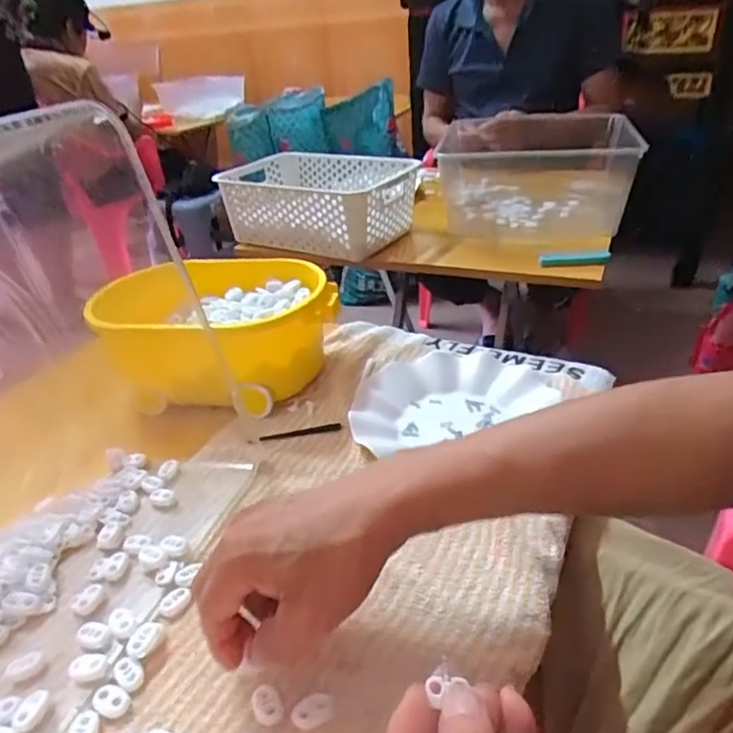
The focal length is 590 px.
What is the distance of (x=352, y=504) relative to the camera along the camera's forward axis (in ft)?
1.030

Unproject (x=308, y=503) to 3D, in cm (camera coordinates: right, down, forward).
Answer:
(-3.2, 7.5, 32.4)

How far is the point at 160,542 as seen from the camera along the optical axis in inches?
16.79

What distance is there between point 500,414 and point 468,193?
74.5cm

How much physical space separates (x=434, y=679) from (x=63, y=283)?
1893 millimetres

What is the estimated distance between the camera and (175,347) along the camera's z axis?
1.722 feet

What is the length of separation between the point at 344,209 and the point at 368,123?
1.006 meters

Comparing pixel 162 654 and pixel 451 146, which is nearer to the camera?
pixel 162 654

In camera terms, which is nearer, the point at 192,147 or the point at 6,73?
the point at 6,73

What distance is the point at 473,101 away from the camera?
172.9cm

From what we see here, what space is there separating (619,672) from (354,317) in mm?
1612

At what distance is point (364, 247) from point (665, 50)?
127.1cm

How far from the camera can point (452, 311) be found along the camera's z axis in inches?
68.45

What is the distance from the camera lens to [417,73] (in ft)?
4.870

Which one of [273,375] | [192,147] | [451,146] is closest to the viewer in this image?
[273,375]

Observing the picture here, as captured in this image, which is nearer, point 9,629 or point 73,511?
point 9,629

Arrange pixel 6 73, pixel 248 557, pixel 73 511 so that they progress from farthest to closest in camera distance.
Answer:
pixel 6 73, pixel 73 511, pixel 248 557

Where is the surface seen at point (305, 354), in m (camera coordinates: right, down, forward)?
(-0.060, -0.012, 0.580)

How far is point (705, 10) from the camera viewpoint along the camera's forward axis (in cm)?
167.3

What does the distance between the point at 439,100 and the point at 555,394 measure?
4.025ft

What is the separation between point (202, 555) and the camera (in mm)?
431

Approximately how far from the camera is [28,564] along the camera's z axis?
16.33 inches

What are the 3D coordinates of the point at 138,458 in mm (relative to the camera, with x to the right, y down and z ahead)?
(-201, 81, 519)
